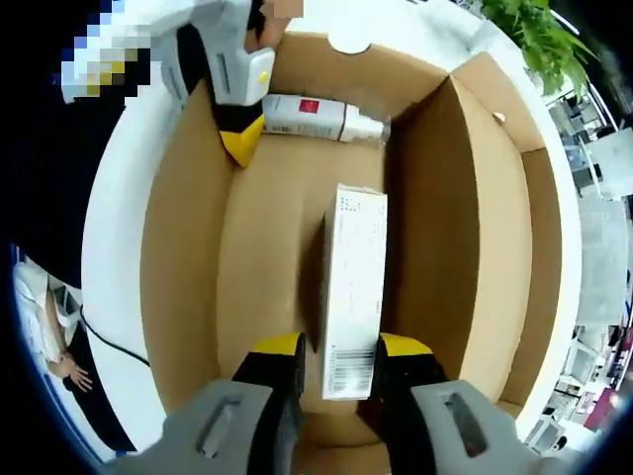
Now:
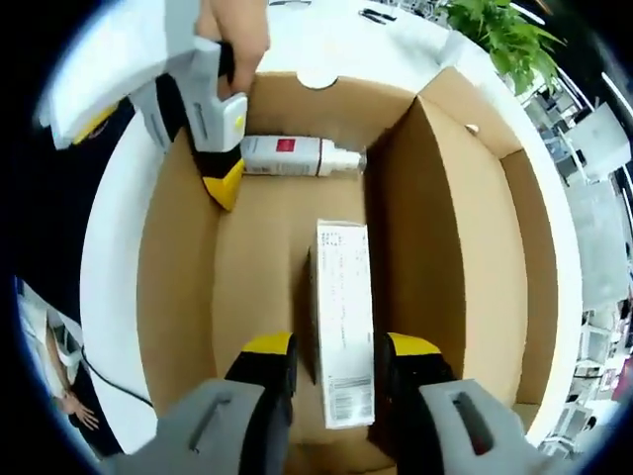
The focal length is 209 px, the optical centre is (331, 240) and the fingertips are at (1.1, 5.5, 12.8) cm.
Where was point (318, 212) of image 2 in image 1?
[337, 177]
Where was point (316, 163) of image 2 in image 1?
[338, 128]
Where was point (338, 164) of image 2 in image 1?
[361, 132]
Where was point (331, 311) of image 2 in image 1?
[342, 278]
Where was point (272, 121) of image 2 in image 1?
[297, 81]
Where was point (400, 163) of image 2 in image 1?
[424, 139]
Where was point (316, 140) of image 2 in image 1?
[340, 104]
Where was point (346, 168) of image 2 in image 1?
[369, 137]
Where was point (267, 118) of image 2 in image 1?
[292, 77]
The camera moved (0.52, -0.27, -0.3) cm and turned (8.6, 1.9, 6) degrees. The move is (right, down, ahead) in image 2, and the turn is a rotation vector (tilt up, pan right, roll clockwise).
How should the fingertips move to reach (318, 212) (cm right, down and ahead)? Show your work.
In image 1: (337, 177)
Lens distortion: small
Without the rotation = (337, 177) rotated by (-8.6, -1.9, -6) degrees = (325, 210)
Disparity in x = 325 - 318 = 7 px, too small to triangulate
Depth by eye ~ 18.2 cm
Right of the camera = (x - centre x) * depth / focal length = (318 - 331) * 18.2 / 209 = -1.1 cm
Down from the camera = (y - centre y) * depth / focal length = (212 - 240) * 18.2 / 209 = -2.4 cm
Offset = (right, down, depth) - fingertips = (-1.1, -2.4, 18.2) - (1.1, 5.5, 12.8) = (-2.2, -7.9, 5.4) cm
Between the fingers? no
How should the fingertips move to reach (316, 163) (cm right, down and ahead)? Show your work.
In image 1: (338, 128)
Lens distortion: small
Without the rotation = (338, 128) rotated by (-8.6, -1.9, -6) degrees = (321, 166)
Disparity in x = 321 - 316 = 5 px, too small to triangulate
Depth by eye ~ 16.8 cm
Right of the camera ~ -1.3 cm
Down from the camera ~ -6.5 cm
Offset = (right, down, depth) - fingertips = (-1.3, -6.5, 16.8) - (1.1, 5.5, 12.8) = (-2.4, -12.0, 4.0) cm
Between the fingers? no
